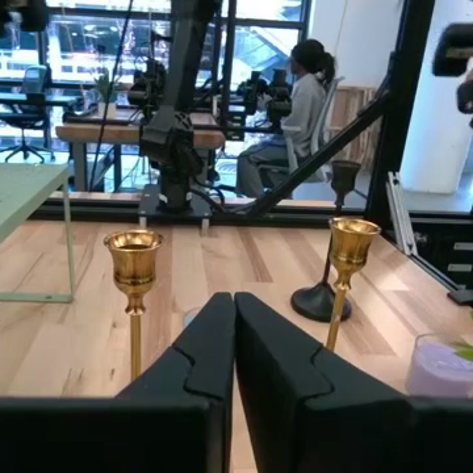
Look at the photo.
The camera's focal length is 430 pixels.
Which half of a mirrored copy of this photo contains the part of the gold candle stick holder near (x=133, y=245), left or right?

Right.

If arms enter from the left and right edges of the photo and the nearer arm always does the grasp, should the left arm take the gold candle stick holder near (x=133, y=245)?

Yes.

